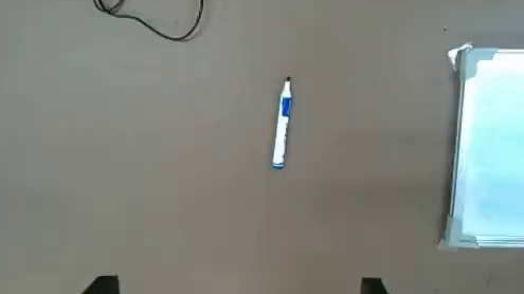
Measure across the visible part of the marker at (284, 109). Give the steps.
Actual size ~ 13.8 cm
Opposite edges: (277, 168), (288, 77)
Apparent size = sqrt((288 - 277)**2 + (168 - 77)**2) = 92 px
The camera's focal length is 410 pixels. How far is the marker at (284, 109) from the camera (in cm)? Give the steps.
Distance from the camera = focal length * actual size / apparent size = 410 * 13.8 / 92 = 61.5 cm
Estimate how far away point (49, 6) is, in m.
0.61
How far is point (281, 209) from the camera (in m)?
0.64
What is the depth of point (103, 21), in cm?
61.2
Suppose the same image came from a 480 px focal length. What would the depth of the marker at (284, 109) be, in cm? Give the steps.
Distance from the camera = focal length * actual size / apparent size = 480 * 13.8 / 92 = 72.0 cm
